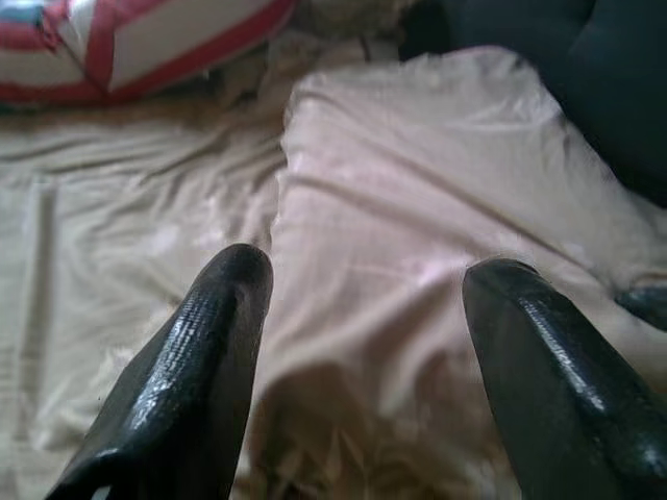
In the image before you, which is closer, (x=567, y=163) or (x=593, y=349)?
(x=593, y=349)

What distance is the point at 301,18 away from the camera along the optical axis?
0.78 meters

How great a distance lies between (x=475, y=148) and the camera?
471 millimetres

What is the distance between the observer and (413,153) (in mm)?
478

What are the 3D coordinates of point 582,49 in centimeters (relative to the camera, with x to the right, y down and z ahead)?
(36.3, -29.5, 60.5)

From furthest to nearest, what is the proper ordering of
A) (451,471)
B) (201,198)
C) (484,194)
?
(201,198) → (484,194) → (451,471)

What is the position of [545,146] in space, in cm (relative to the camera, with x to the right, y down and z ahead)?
(23.3, -11.5, 45.6)

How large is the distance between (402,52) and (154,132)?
546 mm

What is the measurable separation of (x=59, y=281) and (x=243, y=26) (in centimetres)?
49.9

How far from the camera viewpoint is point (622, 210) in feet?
1.22

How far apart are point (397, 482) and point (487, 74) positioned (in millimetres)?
544

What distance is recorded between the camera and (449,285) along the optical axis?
1.074 feet

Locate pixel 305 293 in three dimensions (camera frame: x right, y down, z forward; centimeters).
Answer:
(-2.4, 3.5, 34.1)

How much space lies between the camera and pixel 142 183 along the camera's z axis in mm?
641

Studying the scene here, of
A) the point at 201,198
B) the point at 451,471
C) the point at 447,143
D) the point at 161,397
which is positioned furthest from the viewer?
the point at 201,198

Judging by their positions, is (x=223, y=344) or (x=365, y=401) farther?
(x=365, y=401)

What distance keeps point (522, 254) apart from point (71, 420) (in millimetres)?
416

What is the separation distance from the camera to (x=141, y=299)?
473mm

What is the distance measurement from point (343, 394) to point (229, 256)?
21.0 cm

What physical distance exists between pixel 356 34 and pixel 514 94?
413mm

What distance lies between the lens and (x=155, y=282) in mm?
491

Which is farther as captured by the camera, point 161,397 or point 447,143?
point 447,143

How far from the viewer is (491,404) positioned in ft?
0.30
